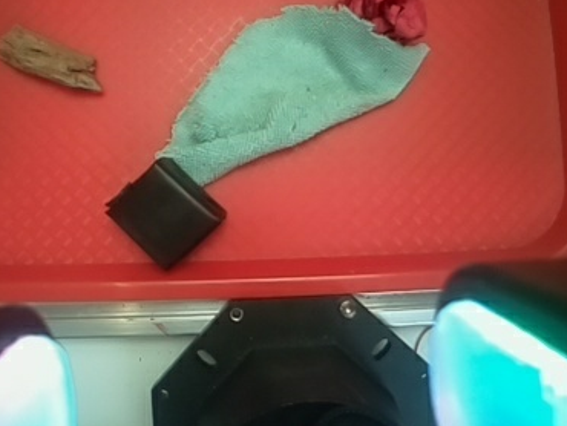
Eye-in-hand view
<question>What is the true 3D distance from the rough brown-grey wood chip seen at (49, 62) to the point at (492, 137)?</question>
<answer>Going straight from the rough brown-grey wood chip seen at (49, 62) to the point at (492, 137) covers 0.252m.</answer>
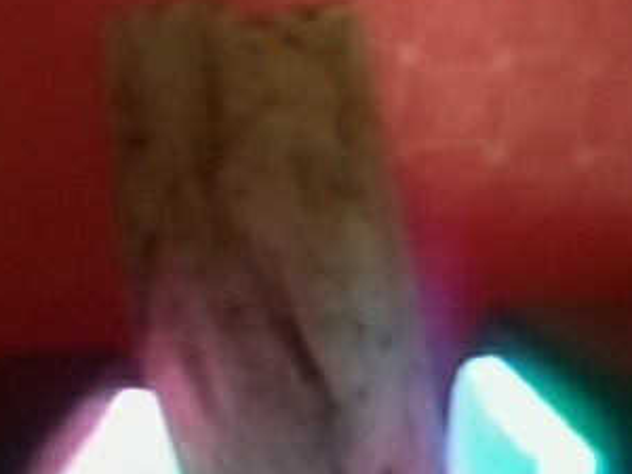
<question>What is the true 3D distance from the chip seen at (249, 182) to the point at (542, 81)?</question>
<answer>Going straight from the chip seen at (249, 182) to the point at (542, 81) covers 0.027m.</answer>
